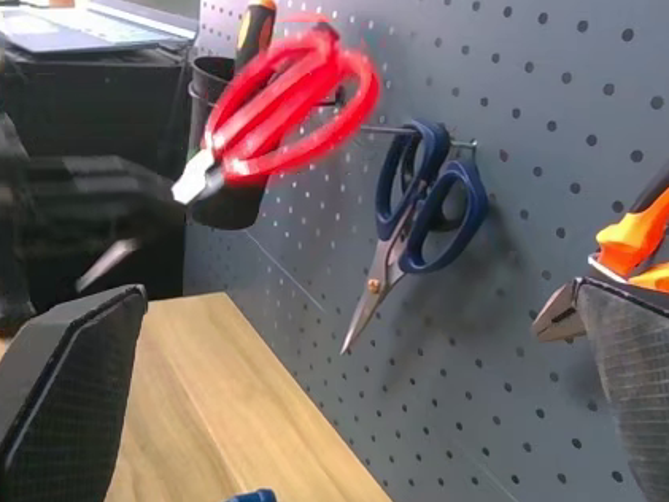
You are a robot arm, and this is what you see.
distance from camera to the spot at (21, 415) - 6.5 cm.
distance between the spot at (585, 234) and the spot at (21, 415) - 27.8 cm.
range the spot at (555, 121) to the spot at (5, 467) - 29.0 cm.
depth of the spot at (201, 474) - 45.8 cm.
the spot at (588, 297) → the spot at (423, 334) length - 30.8 cm.
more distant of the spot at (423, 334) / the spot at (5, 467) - The spot at (423, 334).
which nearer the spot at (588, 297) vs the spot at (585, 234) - The spot at (588, 297).
